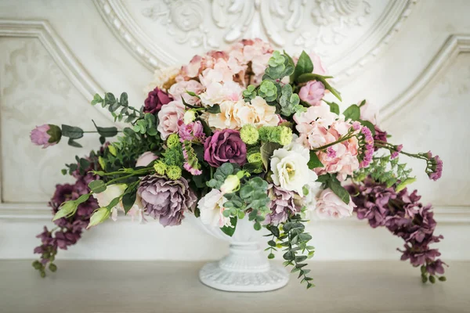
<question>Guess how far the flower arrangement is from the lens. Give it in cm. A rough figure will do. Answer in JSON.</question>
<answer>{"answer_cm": 80}</answer>
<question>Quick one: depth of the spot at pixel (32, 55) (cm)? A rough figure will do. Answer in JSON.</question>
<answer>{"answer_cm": 115}</answer>
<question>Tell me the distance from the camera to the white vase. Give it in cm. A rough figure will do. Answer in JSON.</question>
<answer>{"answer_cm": 100}</answer>
